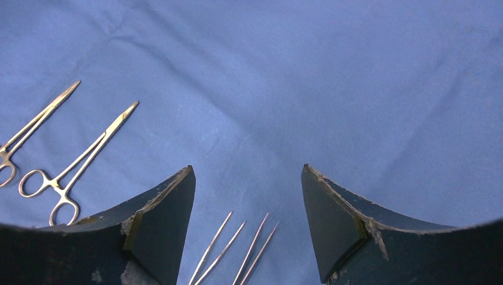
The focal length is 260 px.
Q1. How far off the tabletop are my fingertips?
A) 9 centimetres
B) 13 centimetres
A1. A) 9 centimetres

